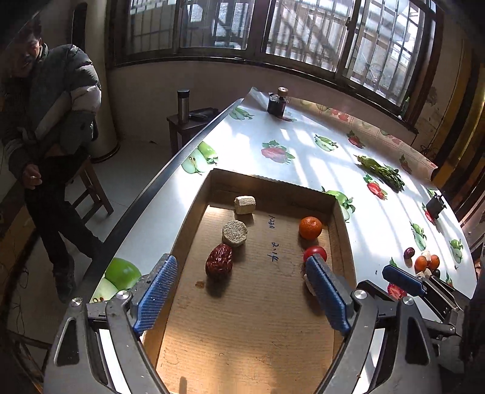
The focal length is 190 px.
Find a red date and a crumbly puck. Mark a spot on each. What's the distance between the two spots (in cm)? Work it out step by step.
Red date: at (218, 264), depth: about 18.9 cm
Crumbly puck: at (235, 230), depth: about 22.0 cm
Difference in the image plane: about 3.7 cm
Depth difference = 22.0 - 18.9 = 3.1 cm
Distance = sqrt(difference in the image plane^2 + depth difference^2) = sqrt(3.7^2 + 3.1^2) = 4.8 cm
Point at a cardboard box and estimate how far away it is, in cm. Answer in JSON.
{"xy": [256, 331], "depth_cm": 16.3}
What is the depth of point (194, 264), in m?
0.208
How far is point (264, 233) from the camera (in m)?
0.249
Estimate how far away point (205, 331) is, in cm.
15.8
